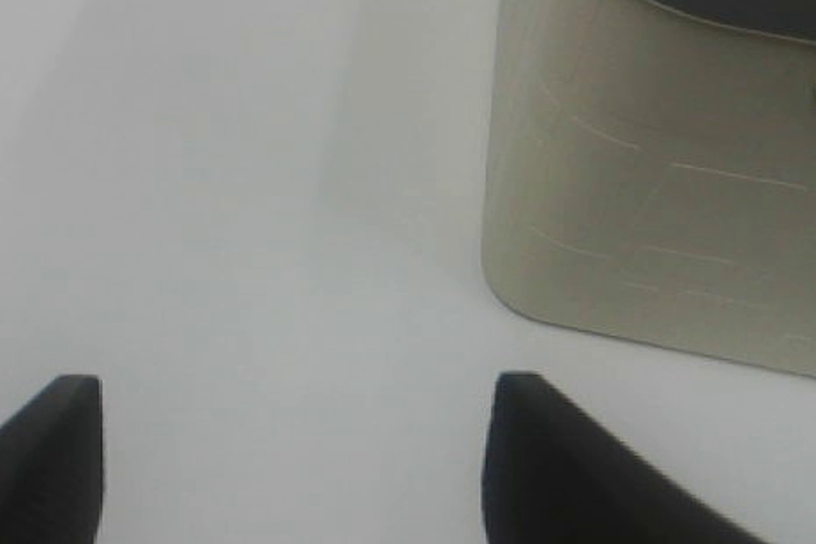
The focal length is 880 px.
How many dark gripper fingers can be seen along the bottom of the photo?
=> Two gripper fingers can be seen.
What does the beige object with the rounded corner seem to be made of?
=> Something smooth and hard, perhaps plastic or metal
Quick one: fingertip distance to the beige bin near <684, 168>? I need it in centimeters. Say it as you would aloud.
=> Twenty-three centimetres.
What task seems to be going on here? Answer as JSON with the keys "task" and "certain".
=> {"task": "unclear; the gripper is open and holding nothing, near a beige object with a rounded corner", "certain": false}
